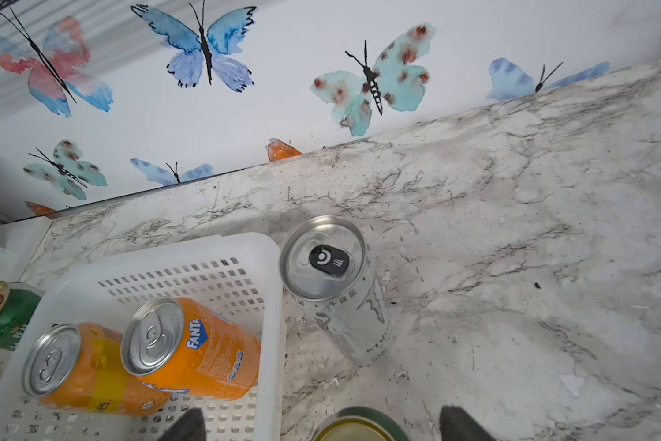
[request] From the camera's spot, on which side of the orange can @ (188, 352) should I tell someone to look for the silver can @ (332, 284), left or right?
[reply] right
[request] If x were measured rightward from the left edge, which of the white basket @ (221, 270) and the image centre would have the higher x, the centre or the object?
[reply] the centre
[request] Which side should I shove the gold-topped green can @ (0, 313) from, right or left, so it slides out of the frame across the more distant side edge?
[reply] left
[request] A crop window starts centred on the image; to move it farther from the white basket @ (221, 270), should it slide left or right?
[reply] right
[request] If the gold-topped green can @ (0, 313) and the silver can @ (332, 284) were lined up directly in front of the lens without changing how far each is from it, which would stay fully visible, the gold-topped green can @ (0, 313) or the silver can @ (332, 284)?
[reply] the silver can
